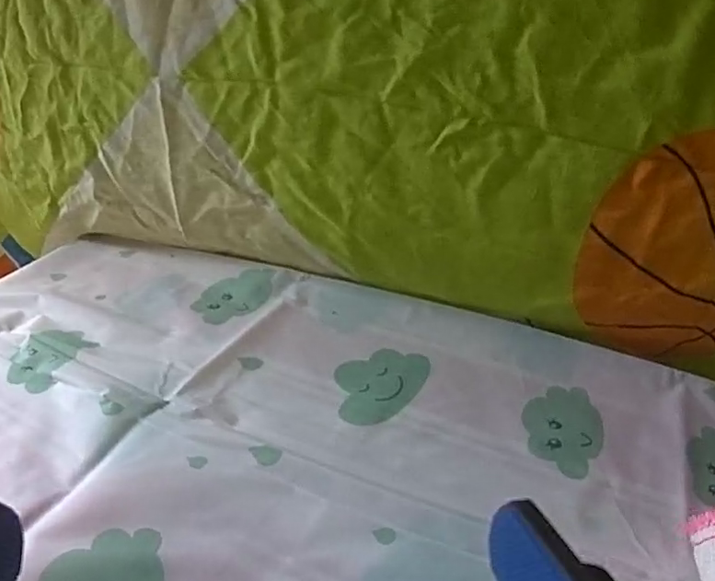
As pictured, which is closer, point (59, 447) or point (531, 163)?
point (59, 447)

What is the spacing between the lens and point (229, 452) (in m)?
0.23

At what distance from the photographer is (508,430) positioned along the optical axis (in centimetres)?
25.8

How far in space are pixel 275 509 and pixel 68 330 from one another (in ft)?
0.61

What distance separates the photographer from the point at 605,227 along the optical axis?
0.26m

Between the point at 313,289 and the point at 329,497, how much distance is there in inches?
6.68

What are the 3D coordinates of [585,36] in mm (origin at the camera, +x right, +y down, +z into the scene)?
(107, -115, 222)

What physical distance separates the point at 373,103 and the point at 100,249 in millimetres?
255

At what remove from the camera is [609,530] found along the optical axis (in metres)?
0.20

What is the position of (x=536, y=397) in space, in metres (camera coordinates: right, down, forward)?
(0.096, 0.054, 0.283)

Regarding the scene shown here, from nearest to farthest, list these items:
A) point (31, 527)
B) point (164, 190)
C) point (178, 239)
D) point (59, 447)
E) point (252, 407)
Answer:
1. point (31, 527)
2. point (59, 447)
3. point (252, 407)
4. point (164, 190)
5. point (178, 239)

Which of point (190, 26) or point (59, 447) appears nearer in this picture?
point (59, 447)

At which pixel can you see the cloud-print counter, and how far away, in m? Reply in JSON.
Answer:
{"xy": [235, 453], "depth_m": 0.228}

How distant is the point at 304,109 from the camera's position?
289 millimetres

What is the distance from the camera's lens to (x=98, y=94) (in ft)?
1.07

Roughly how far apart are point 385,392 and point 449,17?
7.26 inches

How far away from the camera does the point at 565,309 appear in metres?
0.30

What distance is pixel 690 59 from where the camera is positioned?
0.678ft
